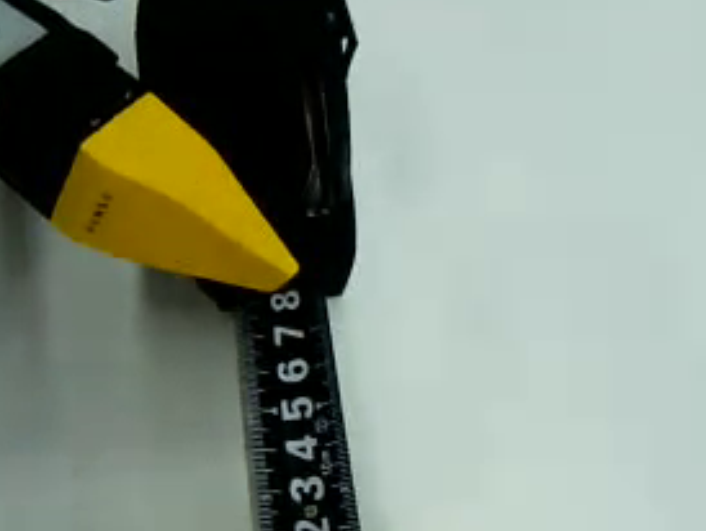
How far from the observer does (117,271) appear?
6.32 inches

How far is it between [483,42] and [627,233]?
0.325 feet

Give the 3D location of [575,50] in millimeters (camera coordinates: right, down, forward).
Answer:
(96, -94, 209)

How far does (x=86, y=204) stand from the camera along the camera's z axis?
0.091 meters

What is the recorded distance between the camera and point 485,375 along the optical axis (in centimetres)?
14.3

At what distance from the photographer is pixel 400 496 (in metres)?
0.128

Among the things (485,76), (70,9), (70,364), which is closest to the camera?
(70,364)

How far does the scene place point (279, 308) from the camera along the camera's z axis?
0.460 feet

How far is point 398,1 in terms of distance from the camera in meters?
0.222

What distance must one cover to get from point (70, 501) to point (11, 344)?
0.185 ft

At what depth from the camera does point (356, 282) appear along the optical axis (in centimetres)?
15.7

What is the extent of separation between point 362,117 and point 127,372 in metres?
0.115

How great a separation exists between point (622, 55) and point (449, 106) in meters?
0.094

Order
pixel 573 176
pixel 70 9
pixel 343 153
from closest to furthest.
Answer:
pixel 343 153 < pixel 573 176 < pixel 70 9

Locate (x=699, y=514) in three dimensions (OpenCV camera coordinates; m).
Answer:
(0.101, 0.068, 0.121)

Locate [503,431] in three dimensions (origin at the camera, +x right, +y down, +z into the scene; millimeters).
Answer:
(40, 43, 135)

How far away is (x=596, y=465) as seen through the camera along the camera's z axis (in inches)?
5.12

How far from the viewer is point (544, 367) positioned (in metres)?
0.144

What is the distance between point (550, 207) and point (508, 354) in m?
0.054

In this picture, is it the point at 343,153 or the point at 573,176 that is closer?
the point at 343,153

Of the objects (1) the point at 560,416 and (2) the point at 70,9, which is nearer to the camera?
(1) the point at 560,416
